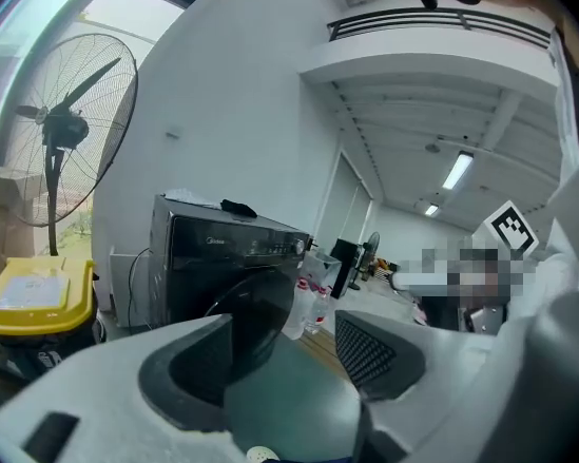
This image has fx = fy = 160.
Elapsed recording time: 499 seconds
<question>Say the depth of the machine at [226, 251]. Round it. Tell me briefly.</question>
<answer>Looks like 0.4 m.</answer>
<question>What's the camera's distance to point [282, 348]? Round it. Tell me briefly.</question>
<answer>Looks like 1.0 m.</answer>
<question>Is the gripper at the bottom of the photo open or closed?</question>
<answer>Open</answer>
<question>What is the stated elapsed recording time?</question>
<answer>499 seconds</answer>
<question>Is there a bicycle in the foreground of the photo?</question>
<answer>No</answer>
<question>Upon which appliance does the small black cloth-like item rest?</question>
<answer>On the washing machine</answer>
